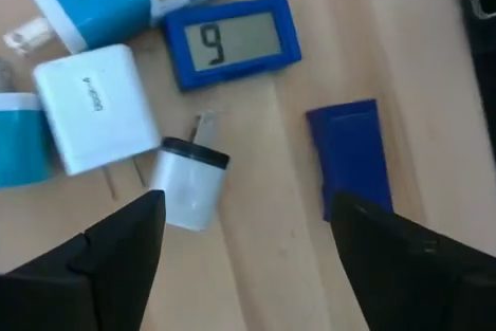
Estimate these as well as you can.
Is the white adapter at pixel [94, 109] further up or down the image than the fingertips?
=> The white adapter at pixel [94, 109] is further up in the image.
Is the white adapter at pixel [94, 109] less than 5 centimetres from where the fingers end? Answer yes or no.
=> no
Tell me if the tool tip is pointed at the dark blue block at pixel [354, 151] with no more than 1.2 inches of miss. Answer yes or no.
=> no
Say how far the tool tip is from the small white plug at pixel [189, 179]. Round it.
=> 4 centimetres in a straight line.
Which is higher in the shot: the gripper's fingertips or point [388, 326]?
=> In the shot, the gripper's fingertips appear higher than point [388, 326].
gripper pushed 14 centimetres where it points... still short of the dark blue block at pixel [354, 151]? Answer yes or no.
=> no
